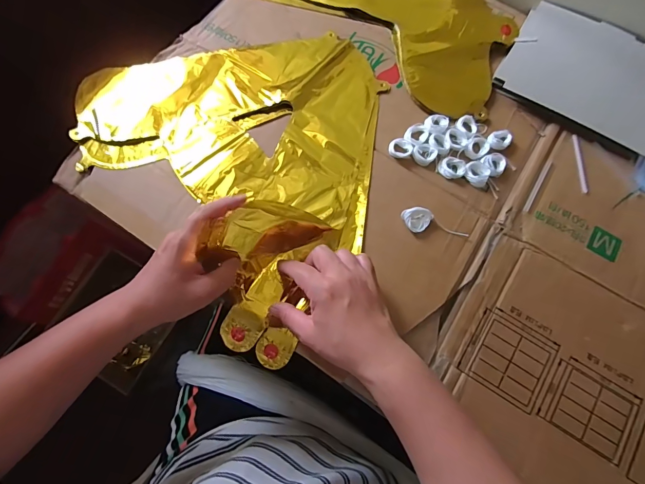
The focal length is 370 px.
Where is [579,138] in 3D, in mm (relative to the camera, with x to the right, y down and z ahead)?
(326, -132, 493)

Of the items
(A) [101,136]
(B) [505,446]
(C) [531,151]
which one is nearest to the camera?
(B) [505,446]

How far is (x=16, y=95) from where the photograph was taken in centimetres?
73.0

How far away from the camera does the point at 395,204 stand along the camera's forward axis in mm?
438

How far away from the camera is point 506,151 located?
48.3cm

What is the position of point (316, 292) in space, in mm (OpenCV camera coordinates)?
(-7, 44, 325)

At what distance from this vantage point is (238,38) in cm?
50.3

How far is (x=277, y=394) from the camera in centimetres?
52.2

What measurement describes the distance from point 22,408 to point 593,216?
61.0 cm

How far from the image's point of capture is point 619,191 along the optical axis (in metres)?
0.475

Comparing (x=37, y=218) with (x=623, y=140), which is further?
(x=37, y=218)

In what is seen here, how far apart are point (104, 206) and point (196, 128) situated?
144 mm

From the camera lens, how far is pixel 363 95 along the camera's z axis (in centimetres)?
47.5

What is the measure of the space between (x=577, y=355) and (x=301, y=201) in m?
0.341

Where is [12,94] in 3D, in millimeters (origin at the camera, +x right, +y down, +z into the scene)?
(-652, -309, 725)

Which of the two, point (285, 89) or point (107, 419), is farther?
point (107, 419)

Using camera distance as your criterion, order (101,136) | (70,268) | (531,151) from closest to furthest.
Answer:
(101,136) → (531,151) → (70,268)

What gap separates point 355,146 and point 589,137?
0.304 meters

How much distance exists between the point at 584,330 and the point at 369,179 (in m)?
0.285

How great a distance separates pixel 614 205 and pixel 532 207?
0.352 feet

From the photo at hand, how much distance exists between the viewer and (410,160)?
1.511ft

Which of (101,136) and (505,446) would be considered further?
(101,136)

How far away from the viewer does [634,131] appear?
0.494 meters
